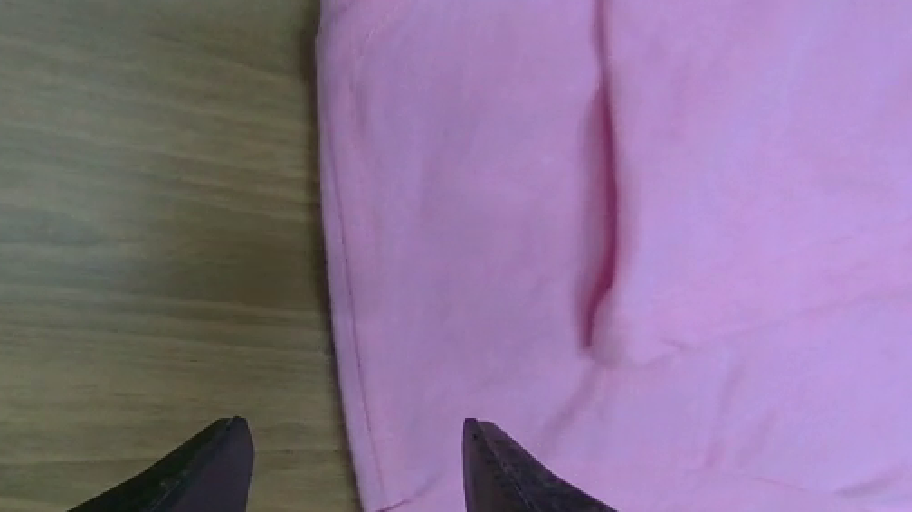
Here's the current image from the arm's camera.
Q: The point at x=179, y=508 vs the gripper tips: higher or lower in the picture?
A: lower
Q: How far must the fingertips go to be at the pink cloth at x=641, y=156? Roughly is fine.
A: 0.10 metres
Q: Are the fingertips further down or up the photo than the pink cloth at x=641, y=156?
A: down
